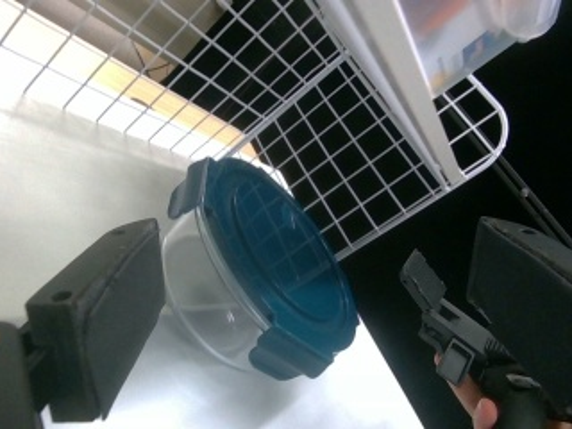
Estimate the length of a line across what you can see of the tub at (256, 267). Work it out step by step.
Actual size ≈ 13.2 cm
Edge pixels: (177, 188), (324, 368)
Apparent size = √((324 − 177)² + (368 − 188)²) = 232 px
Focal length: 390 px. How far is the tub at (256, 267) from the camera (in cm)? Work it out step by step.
Depth = focal length × actual size / apparent size = 390 × 13.2 / 232 = 22.2 cm
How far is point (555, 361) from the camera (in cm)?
7.2
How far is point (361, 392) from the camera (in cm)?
40.0
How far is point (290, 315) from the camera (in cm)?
20.9
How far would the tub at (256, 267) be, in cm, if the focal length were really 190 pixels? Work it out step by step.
Depth = focal length × actual size / apparent size = 190 × 13.2 / 232 = 10.8 cm
